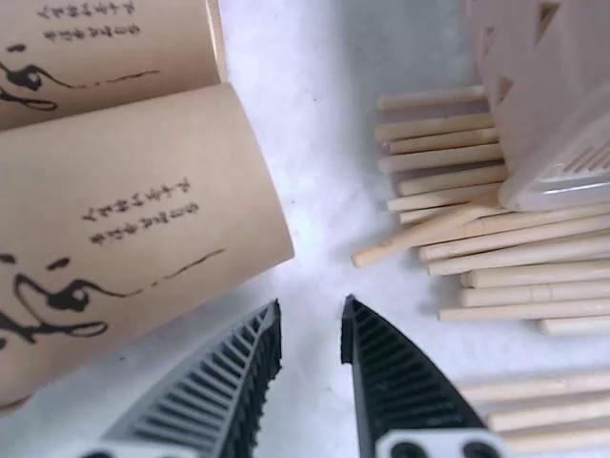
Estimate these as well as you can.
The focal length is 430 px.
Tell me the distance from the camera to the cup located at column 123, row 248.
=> Approximately 10.2cm
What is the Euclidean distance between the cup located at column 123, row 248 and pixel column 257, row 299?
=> Approximately 6.7cm
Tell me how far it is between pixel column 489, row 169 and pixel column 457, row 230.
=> Approximately 2.6cm
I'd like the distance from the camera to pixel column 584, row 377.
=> Approximately 13.6cm
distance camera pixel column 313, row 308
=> Approximately 15.7cm
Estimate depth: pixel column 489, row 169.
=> Approximately 15.5cm
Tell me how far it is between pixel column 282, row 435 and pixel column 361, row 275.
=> Approximately 6.3cm
